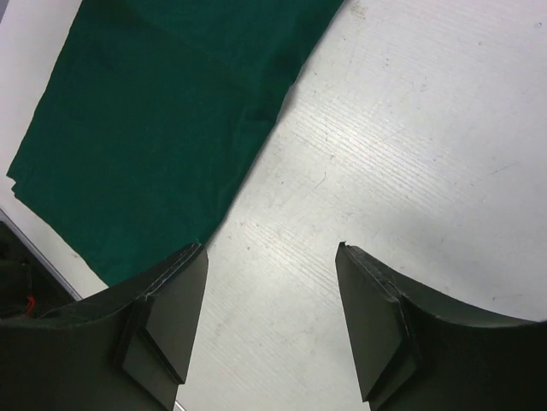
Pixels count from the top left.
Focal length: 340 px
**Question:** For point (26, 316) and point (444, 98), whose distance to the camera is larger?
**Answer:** Point (26, 316).

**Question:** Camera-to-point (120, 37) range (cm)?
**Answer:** 39.2 cm.

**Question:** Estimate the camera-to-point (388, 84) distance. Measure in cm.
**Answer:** 29.0 cm.

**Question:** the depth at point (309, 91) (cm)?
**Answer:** 31.7 cm.

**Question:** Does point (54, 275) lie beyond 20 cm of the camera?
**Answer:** Yes.

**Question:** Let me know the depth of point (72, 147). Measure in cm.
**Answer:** 42.5 cm.

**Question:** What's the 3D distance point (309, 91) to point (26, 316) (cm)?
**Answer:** 46.9 cm.

